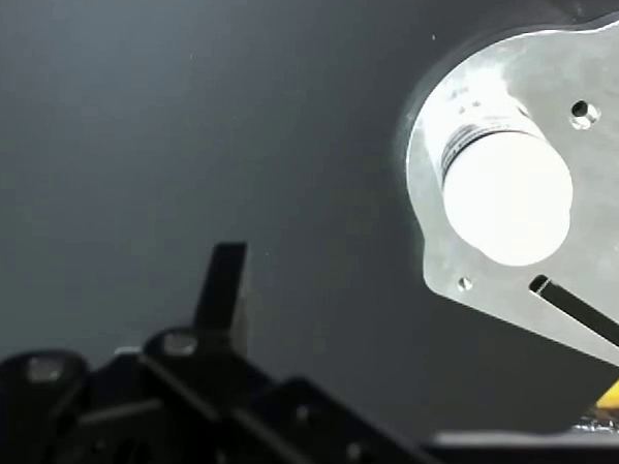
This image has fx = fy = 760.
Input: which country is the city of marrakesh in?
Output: morocco
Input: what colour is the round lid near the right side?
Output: white
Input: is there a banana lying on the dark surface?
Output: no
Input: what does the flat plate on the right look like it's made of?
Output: shiny metal
Input: How far does point (x=590, y=282) lie from the point of view of this shot? (Unit: mm) Reply in plain English.
Output: Close to 433 millimeters.
